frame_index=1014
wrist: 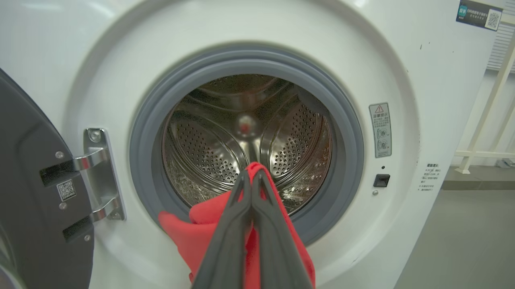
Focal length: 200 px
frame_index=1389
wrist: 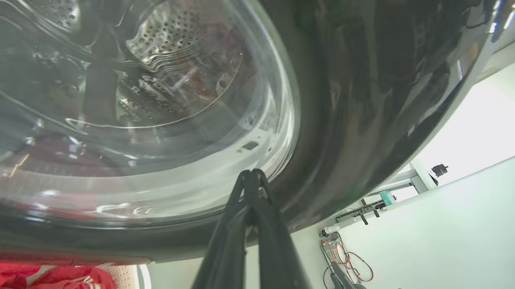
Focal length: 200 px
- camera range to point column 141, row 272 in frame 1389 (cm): 36.5
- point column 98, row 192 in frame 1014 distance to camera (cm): 22.8
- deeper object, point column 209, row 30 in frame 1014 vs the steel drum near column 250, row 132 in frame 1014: steel drum near column 250, row 132 in frame 1014
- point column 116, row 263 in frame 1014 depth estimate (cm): 26.5
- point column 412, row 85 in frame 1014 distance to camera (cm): 21.8
